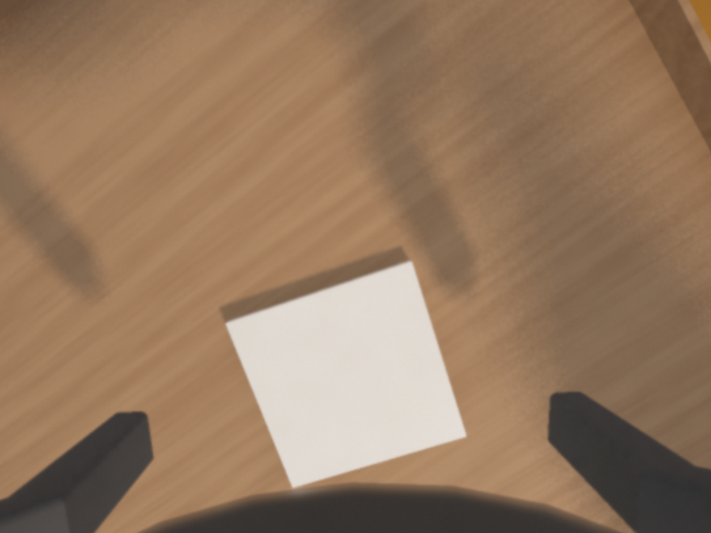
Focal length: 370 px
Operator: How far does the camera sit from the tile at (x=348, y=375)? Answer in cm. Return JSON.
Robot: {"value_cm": 11.9}
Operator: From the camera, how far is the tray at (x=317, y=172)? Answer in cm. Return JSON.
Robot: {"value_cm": 11.4}
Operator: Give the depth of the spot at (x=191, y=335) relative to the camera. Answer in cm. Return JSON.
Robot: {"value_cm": 12.0}
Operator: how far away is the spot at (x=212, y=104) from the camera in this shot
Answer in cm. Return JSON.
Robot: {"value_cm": 11.2}
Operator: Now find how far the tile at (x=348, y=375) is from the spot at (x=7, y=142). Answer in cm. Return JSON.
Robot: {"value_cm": 12.6}
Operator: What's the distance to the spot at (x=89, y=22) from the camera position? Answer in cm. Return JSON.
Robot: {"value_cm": 10.8}
